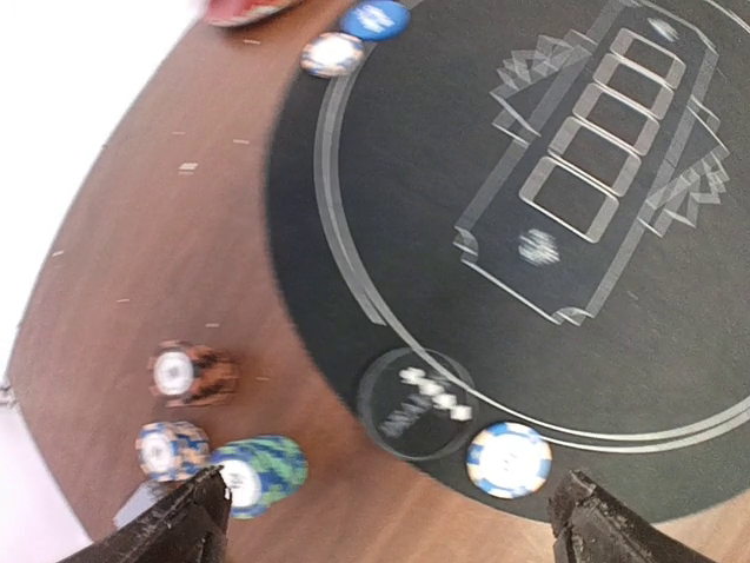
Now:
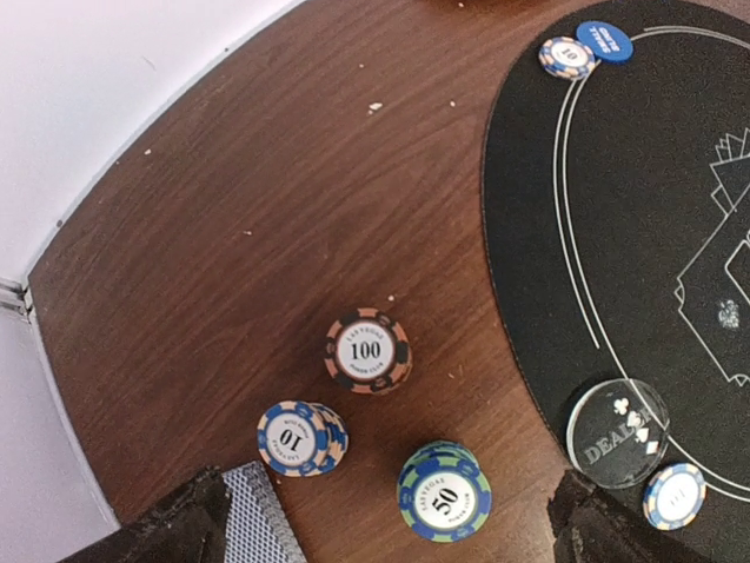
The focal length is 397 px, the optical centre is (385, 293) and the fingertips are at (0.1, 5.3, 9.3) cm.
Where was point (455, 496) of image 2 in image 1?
[242, 479]
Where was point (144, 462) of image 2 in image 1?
[100, 496]
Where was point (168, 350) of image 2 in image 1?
[95, 405]
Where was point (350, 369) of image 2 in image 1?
[165, 390]
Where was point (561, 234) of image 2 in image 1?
[334, 227]
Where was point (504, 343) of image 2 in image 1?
[296, 340]
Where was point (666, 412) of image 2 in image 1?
[466, 372]
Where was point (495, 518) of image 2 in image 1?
[326, 498]
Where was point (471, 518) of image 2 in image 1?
[260, 497]
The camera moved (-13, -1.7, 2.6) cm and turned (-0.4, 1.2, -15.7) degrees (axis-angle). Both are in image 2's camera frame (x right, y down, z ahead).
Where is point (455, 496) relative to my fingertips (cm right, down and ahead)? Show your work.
Match in image 1: (242, 479)
Lens distortion: too large to triangulate
Depth by eye ≈ 15.3 cm
Right of the camera ≈ 3.0 cm
Down from the camera ≈ 8.7 cm
From the fingertips = (right, down, depth) - fingertips = (3.0, 8.7, 15.3) - (0.1, 5.3, 9.3) = (2.9, 3.4, 6.0) cm
Is that point where the fingertips would close? no
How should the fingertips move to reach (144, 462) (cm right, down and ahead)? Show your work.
Match in image 1: (100, 496)
Lens distortion: too large to triangulate
Depth by eye ≈ 23.5 cm
Right of the camera ≈ -17.6 cm
Down from the camera ≈ 12.3 cm
From the fingertips = (right, down, depth) - fingertips = (-17.6, 12.3, 23.5) - (0.1, 5.3, 9.3) = (-17.7, 7.0, 14.2) cm
Is that point where the fingertips would close? no
